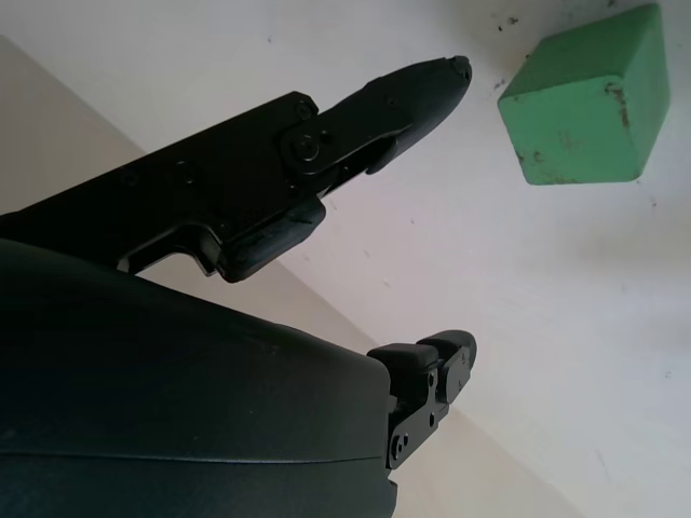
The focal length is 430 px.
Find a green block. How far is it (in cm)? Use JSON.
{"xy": [583, 97], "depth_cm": 15.3}
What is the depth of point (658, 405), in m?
0.350
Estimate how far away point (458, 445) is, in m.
0.632
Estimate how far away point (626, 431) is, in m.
0.410
